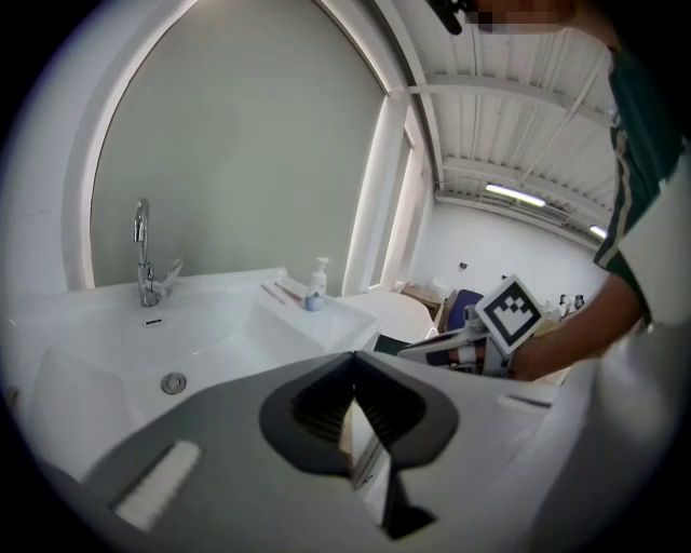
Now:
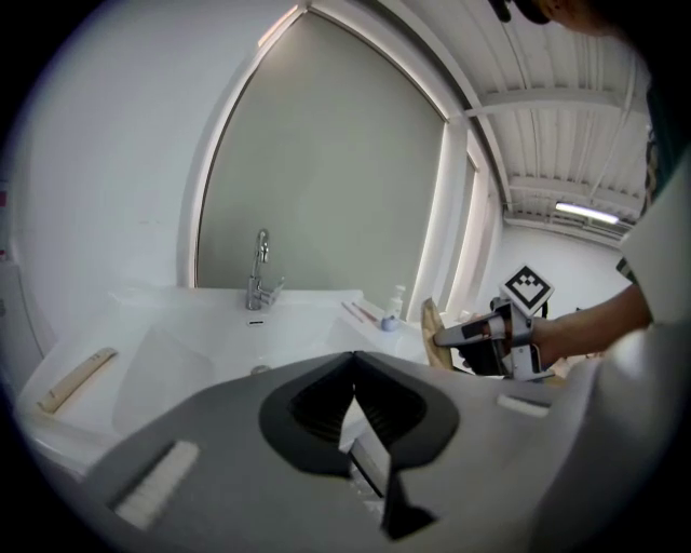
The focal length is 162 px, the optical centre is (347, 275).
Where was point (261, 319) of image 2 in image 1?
[159, 316]
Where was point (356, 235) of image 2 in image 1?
[277, 207]
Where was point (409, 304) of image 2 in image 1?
[343, 280]
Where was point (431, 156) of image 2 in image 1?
[366, 128]
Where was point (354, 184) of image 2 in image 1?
[275, 147]
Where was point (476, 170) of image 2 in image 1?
[412, 147]
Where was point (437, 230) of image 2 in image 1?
[369, 204]
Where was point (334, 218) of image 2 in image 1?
[249, 187]
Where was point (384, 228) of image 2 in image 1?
[311, 199]
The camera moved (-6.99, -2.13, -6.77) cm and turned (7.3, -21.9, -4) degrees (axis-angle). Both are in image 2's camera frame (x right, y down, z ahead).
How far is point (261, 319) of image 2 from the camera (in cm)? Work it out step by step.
Same point in image 1: (159, 316)
Lens distortion: too large to triangulate
Depth ≈ 46.3 cm
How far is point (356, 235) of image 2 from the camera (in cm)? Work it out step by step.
Same point in image 1: (277, 207)
Lens distortion: small
Without the rotation = (277, 207) rotated by (-7.3, 21.9, 4) degrees = (348, 232)
Shift in x = 348 − 356 = -8 px, too small to triangulate
Depth ≈ 89.7 cm
